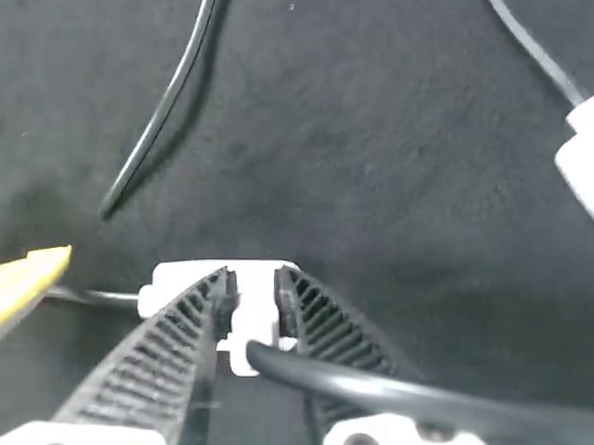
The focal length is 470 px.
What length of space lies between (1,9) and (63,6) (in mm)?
34

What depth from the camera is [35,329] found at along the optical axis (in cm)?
19.2

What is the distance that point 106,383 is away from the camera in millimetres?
87

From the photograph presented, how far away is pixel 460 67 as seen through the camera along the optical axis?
0.561 ft

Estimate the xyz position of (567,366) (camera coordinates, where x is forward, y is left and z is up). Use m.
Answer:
(0.153, -0.086, -0.046)

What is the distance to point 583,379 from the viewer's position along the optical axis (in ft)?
0.497

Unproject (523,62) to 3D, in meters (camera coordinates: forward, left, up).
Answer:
(0.167, -0.079, 0.056)

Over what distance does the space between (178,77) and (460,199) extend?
0.392 feet

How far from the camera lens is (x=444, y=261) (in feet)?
0.538

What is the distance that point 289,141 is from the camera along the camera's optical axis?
18.0 cm

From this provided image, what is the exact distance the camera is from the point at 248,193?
181 mm

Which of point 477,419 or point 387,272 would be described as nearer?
point 477,419

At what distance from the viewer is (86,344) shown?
18.7 cm

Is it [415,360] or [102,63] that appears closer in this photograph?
[415,360]

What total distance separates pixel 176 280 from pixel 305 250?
49 millimetres

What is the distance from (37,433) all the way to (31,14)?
204mm

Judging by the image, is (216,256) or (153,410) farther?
(216,256)
